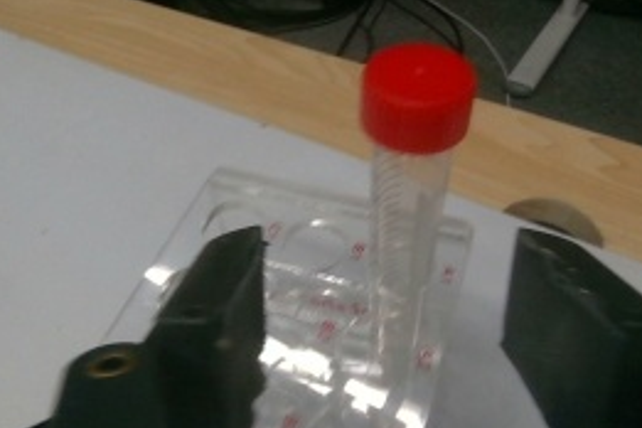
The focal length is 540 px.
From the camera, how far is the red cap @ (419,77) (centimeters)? 9.5 centimetres
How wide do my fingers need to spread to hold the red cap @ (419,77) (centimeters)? 1.9 centimetres
